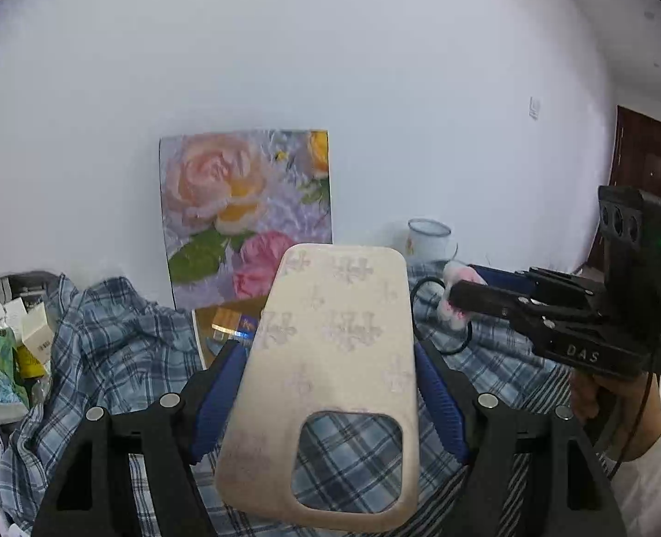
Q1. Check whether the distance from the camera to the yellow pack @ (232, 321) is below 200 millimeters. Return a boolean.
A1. False

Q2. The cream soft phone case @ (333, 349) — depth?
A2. 114 millimeters.

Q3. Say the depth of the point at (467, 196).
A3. 805 millimeters.

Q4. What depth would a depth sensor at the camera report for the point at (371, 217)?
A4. 677 millimeters.

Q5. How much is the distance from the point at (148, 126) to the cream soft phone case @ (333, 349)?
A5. 485 millimeters.

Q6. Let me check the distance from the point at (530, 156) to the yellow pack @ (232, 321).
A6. 1223 millimeters.

